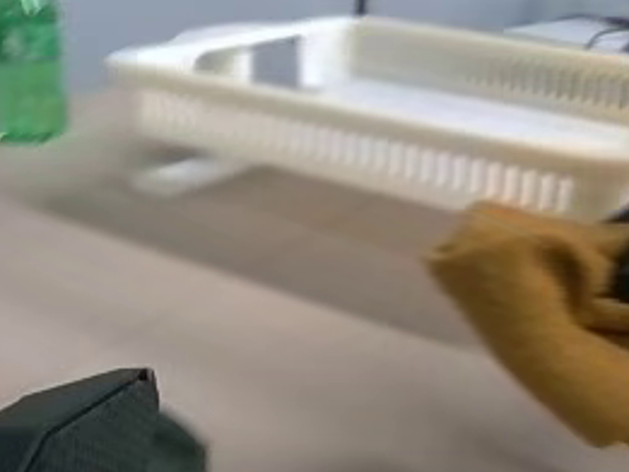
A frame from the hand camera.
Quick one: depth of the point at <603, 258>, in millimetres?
~309 millimetres
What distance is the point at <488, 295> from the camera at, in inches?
~11.4 inches
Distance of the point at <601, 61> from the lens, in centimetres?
~64.3 centimetres
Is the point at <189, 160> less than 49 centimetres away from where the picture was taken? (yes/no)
no
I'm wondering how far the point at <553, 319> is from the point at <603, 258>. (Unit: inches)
~1.4 inches
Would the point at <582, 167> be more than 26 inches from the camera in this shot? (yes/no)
no
